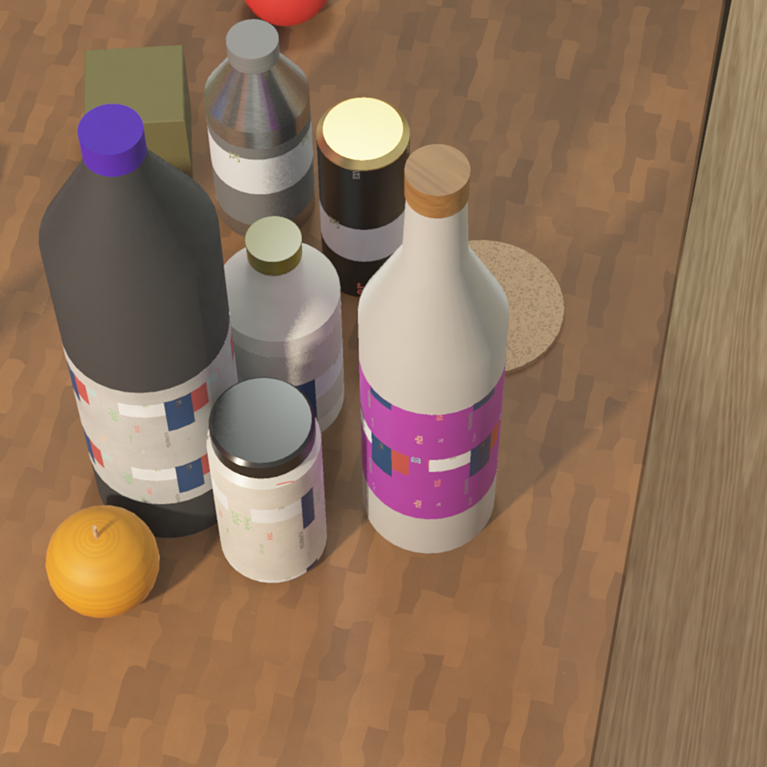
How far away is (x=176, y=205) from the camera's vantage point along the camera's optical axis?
3.241ft

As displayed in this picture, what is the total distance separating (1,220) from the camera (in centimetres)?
131.3

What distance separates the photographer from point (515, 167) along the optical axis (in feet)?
4.376

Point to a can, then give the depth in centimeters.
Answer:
[361, 187], 118.2 centimeters

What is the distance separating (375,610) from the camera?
116.6cm

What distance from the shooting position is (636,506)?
1.202 m

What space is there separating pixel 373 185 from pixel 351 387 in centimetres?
13.1

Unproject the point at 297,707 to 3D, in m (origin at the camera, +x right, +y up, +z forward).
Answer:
(-0.046, -0.176, 1.135)

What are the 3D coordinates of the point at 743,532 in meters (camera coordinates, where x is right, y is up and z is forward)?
(0.384, -0.159, 2.226)

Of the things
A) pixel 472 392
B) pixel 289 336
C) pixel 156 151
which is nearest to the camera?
pixel 472 392

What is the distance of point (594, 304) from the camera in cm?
127.7

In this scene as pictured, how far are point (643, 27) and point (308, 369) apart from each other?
1.285 feet

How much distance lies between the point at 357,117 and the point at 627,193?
220 millimetres

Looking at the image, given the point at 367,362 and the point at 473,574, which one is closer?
the point at 367,362

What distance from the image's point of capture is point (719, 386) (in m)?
2.325

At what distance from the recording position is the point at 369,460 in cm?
113.7

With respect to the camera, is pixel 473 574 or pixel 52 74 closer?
pixel 473 574

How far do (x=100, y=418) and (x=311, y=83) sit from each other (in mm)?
364
